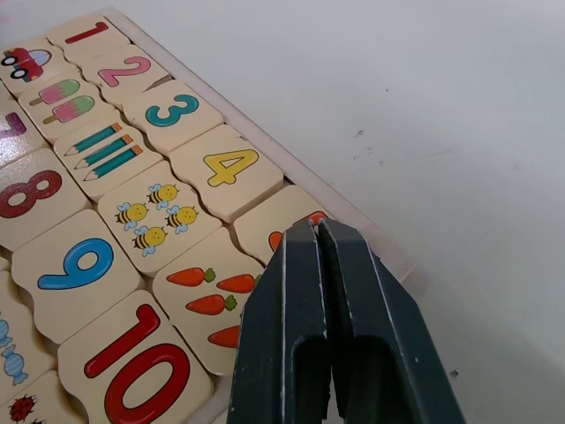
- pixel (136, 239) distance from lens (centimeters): 11
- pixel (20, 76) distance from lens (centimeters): 15
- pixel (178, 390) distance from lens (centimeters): 8
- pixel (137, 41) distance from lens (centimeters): 17
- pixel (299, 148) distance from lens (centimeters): 13
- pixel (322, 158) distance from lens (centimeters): 13
